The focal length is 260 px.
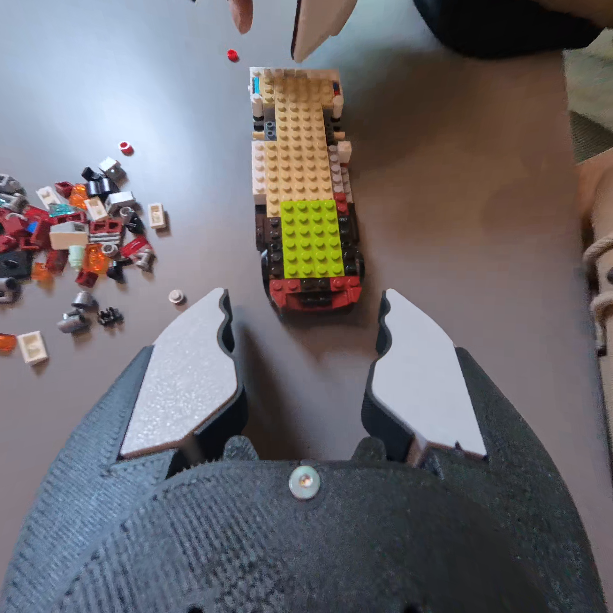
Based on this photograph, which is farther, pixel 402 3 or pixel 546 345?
pixel 402 3

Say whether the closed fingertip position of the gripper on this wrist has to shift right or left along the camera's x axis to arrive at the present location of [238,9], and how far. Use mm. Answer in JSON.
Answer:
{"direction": "left", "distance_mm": 42}

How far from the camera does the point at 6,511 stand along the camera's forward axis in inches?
4.59

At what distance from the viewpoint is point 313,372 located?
14.6cm

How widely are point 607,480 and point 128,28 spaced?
0.453 metres

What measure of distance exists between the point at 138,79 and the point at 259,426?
0.868ft

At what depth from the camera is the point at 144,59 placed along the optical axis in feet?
0.662

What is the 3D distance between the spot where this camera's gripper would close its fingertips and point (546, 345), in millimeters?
155

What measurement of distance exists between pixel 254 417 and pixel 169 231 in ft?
0.409

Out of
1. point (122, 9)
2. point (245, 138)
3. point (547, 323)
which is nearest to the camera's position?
point (547, 323)

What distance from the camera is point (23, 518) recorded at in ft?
0.381

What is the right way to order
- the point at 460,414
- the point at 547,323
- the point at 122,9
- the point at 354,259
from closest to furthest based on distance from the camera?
the point at 460,414 < the point at 354,259 < the point at 547,323 < the point at 122,9

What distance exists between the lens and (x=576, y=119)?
0.326 metres

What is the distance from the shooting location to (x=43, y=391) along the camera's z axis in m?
0.132

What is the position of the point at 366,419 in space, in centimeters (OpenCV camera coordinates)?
(1.8, 3.4, 7.7)

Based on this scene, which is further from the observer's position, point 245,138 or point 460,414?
point 245,138

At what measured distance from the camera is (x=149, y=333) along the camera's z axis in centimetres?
14.5

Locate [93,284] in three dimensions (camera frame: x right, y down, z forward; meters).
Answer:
(-0.124, -0.013, 0.149)

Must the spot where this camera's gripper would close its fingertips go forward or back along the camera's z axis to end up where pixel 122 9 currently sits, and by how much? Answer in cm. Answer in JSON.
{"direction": "forward", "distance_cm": 7.1}

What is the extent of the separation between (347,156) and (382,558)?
193 millimetres

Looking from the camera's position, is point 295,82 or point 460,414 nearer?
point 460,414

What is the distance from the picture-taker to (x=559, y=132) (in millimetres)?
213

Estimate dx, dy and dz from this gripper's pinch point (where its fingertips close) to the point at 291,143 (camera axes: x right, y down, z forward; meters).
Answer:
(-0.009, -0.096, 0.021)

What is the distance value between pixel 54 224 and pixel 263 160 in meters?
0.132

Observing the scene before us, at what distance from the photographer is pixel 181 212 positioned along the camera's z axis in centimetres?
16.8

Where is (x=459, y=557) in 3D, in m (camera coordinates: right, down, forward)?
(0.025, 0.040, 0.041)

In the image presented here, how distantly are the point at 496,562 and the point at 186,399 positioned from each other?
71 millimetres
